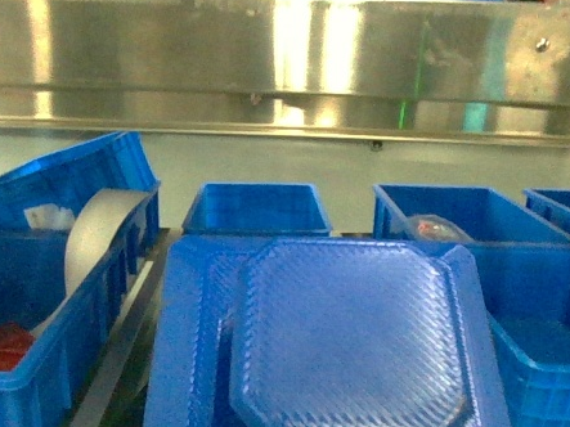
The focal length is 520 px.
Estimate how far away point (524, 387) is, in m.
0.662
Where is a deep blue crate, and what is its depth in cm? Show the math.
Pixel: (288, 337)
Edges: (148, 396), (502, 396)
Span in the image = 502 - 148 = 354 px
True span ~ 4.4 cm
Distance = focal length * true span / span in the image = 520 * 4.4 / 354 = 6.5 cm
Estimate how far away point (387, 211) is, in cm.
130.6
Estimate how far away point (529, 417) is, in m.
0.673
